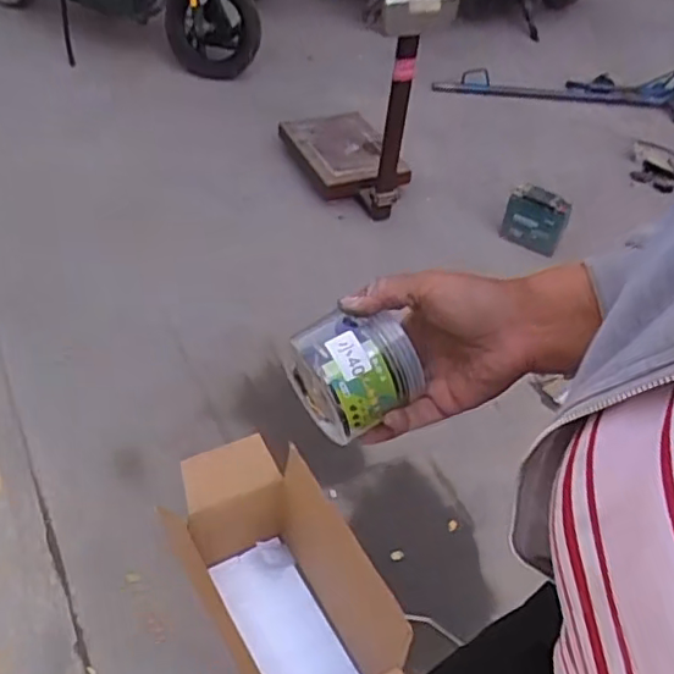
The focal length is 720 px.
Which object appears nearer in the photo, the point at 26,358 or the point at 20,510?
the point at 20,510

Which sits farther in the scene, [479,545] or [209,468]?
[479,545]

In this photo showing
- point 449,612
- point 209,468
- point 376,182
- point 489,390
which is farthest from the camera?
point 376,182

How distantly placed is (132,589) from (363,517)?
0.485m

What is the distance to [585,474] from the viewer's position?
0.254 m

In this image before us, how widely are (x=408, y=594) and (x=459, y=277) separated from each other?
3.682 ft

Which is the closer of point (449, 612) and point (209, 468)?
point (209, 468)

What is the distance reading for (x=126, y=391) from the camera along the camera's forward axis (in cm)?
172.0

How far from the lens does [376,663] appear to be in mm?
1338

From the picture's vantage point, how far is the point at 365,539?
150.3 centimetres

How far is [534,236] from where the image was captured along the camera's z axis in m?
2.409

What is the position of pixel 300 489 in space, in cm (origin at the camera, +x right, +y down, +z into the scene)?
(-7.5, 32.4, 152.0)

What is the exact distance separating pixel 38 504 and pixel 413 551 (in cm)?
77.2

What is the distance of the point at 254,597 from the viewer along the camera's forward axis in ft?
4.343

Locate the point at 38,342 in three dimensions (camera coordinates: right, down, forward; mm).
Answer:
(-692, 16, 1698)

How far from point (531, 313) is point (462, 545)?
1.167 m

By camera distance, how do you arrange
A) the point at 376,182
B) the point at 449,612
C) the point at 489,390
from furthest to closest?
the point at 376,182 → the point at 449,612 → the point at 489,390

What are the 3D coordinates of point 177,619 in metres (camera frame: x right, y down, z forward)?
(-0.291, 0.519, 1.308)

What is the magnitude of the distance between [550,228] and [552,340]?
2.078 m

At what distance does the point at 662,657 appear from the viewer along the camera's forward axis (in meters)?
0.196

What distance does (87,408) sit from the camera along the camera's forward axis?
5.536 feet

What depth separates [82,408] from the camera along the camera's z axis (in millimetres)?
1683

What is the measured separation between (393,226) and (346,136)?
442 mm
